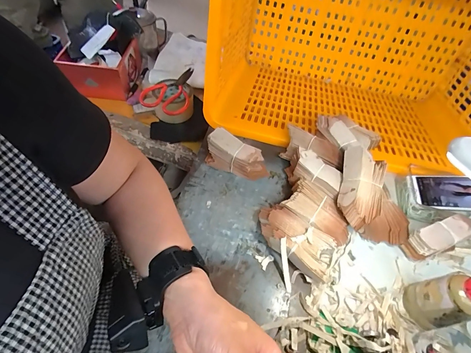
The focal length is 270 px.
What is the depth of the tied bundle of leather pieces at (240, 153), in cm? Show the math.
Edges: (207, 139), (268, 175)
Actual size ≈ 13.9 cm
Size in pixels = √((268 − 207)² + (175 − 139)²) = 71 px
Distance from the camera = focal length × actual size / size in pixels = 270 × 13.9 / 71 = 52.9 cm
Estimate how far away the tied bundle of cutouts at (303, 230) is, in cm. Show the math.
Edges: (259, 210), (330, 265)
Actual size ≈ 15.2 cm
Size in pixels = √((330 − 259)² + (265 − 210)²) = 90 px
Distance from the camera = focal length × actual size / size in pixels = 270 × 15.2 / 90 = 45.6 cm
